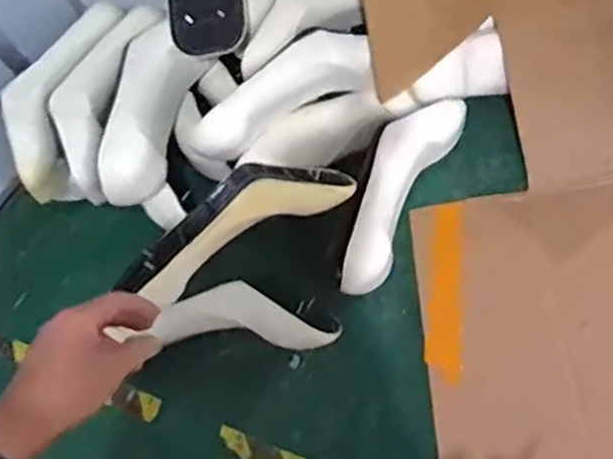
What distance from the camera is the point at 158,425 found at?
57.40 inches

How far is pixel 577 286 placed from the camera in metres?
1.532

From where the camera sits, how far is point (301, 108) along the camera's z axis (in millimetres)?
1503

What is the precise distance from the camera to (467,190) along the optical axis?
5.046 ft

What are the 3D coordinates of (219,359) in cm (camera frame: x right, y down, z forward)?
(-16.0, 25.3, 146.7)

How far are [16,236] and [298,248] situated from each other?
75.6 cm

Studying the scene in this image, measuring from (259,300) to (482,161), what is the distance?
603 millimetres

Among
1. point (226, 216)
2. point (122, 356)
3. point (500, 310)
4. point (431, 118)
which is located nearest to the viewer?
point (122, 356)

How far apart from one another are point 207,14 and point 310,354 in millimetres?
760

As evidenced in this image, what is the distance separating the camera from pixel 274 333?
55.71 inches

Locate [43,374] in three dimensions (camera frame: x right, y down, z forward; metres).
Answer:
(-0.170, 0.092, 0.520)

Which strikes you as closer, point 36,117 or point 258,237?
point 258,237

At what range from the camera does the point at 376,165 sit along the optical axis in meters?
1.418

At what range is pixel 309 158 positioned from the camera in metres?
1.558

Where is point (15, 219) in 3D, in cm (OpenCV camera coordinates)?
(-66.6, -4.3, 175.3)

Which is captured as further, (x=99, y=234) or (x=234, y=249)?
(x=99, y=234)

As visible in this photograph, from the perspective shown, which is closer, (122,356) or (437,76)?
(122,356)

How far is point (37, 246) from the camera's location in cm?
176.7

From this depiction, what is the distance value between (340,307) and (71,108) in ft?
2.366

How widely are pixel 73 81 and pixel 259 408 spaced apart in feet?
2.636

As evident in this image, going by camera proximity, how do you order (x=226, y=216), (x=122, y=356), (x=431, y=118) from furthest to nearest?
(x=431, y=118) → (x=226, y=216) → (x=122, y=356)

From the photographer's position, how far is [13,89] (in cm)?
153.2

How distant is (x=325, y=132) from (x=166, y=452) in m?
0.710
